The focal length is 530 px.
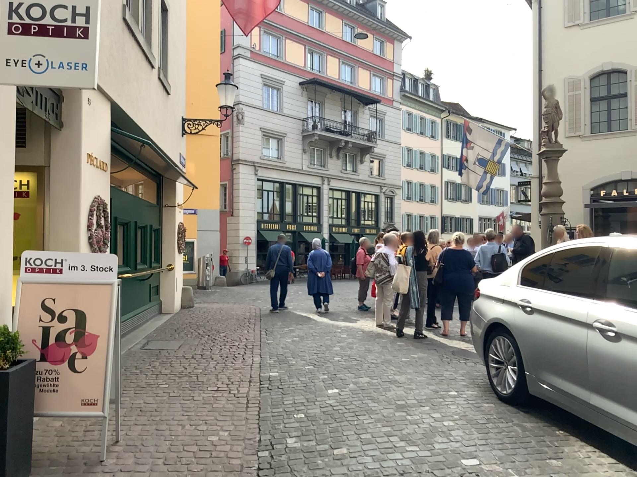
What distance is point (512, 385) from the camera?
4453mm

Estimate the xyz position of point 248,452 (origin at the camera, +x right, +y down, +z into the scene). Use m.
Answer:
(-0.44, 1.47, 3.66)

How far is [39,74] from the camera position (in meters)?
3.33

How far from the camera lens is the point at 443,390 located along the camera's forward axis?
4961mm

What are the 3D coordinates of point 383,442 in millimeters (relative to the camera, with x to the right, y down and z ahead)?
(491, 1430, 3725)

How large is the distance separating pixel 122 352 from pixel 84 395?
1.32ft

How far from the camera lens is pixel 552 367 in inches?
152

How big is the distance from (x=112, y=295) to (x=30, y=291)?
538 mm

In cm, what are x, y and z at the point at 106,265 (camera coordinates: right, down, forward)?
(-144, 19, 372)

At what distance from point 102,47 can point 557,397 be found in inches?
156

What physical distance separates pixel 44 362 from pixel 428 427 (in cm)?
275

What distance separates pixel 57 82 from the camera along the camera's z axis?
335 cm

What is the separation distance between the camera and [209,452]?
366 cm

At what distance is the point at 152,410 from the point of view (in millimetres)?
4387

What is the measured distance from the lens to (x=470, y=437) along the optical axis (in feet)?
12.4

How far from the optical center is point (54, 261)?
369 cm
